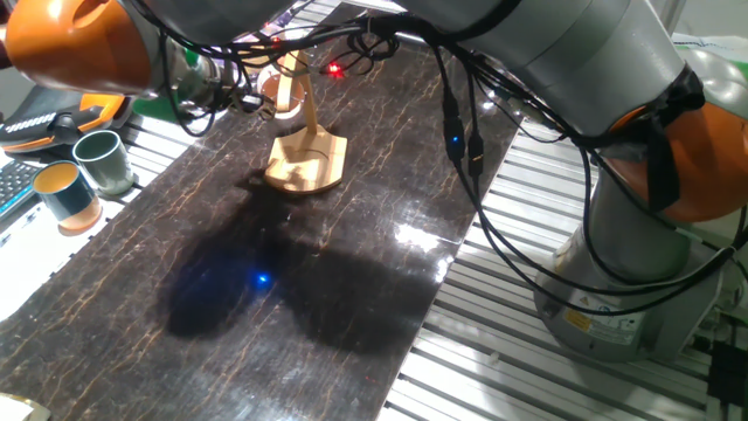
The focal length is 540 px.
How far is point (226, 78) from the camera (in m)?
0.806
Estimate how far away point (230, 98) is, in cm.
82.2
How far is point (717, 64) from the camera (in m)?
0.530
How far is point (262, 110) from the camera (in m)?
0.851
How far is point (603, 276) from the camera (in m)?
0.669
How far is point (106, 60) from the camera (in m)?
0.585
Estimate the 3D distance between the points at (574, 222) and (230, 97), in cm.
53.2
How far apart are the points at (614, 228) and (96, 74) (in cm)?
62.6
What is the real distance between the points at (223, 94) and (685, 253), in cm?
65.7
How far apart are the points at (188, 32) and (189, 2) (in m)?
0.036
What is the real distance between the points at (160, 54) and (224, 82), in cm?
14.8
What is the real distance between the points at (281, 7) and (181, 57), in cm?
23.5
